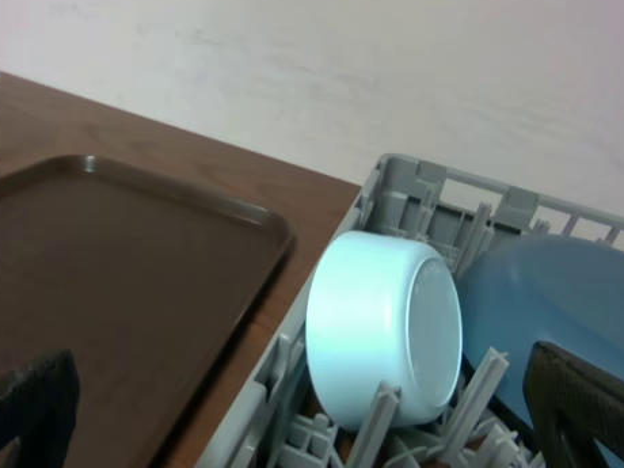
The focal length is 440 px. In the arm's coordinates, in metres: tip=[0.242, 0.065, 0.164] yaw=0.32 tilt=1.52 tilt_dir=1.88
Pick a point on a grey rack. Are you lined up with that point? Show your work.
Grey rack: at (400, 209)
Where the gripper would land, going straight down: below the picture
Gap right in the picture ≈ 0.129 m
Gap up in the picture ≈ 0.377 m
Picture right, in the arm's axes = (cos(yaw), sin(yaw)) = (cos(0.32), sin(0.32)) = (0.949, 0.315)
Picture up, in the arm's axes = (-sin(yaw), cos(yaw)) = (-0.315, 0.949)
Move = gap right × picture right + gap up × picture up = 0.129 × (0.949, 0.315) + 0.377 × (-0.315, 0.949) = (0.004, 0.398) m
New position = tip + move = (0.242, 0.065) + (0.004, 0.398) = (0.246, 0.463) m
Distance to move = √(0.004² + 0.398²) = 0.398 m
Lined up (within 0.02 m)? 0.398 ≥ 0.02, so no
